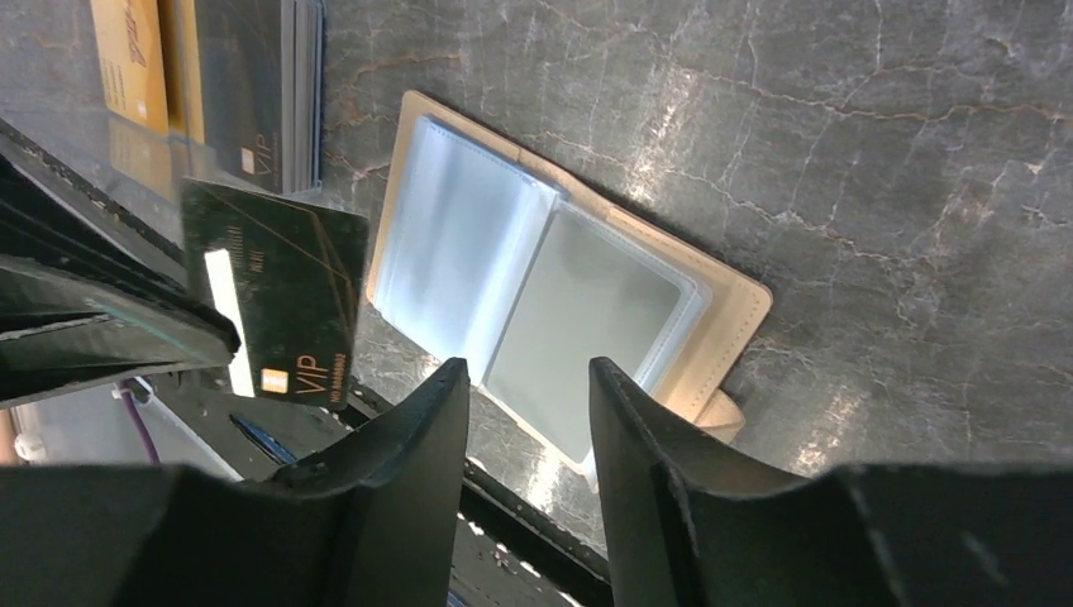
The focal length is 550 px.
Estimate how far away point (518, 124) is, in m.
0.201
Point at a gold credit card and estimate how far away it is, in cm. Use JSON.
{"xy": [136, 34], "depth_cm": 29.5}
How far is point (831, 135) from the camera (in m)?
0.149
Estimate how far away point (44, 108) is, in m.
0.422
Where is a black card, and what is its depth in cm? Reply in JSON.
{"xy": [273, 247], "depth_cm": 16.8}
